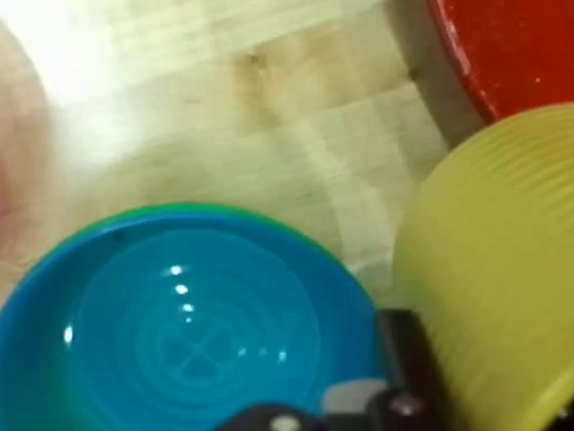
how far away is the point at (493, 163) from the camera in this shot Looks like 169 millimeters.
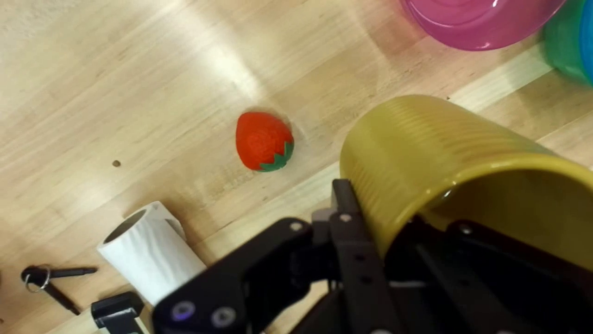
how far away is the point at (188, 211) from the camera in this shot Looks like 315 millimeters.
